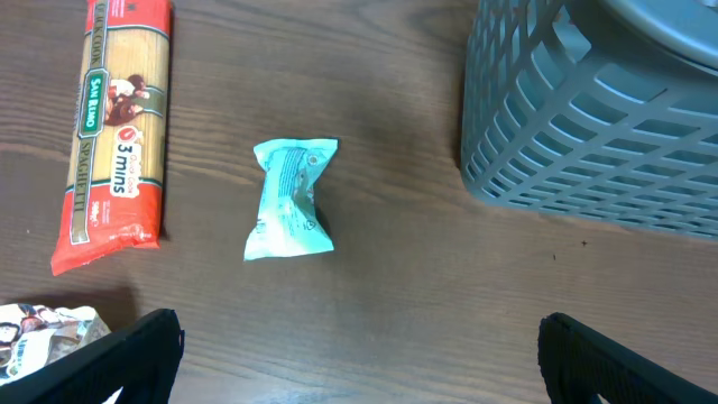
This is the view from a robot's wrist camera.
[request] If objects are stored in an array ordered by image column, with index 0 at the left, which gets the last index: the red spaghetti packet located at <113, 191> or the white printed packet located at <287, 235>?
[reply] the white printed packet
[request] Which horizontal direction in the image must a gripper holding the red spaghetti packet located at <113, 191> go to deliver it to the white printed packet located at <287, 235>, right or left?
[reply] right
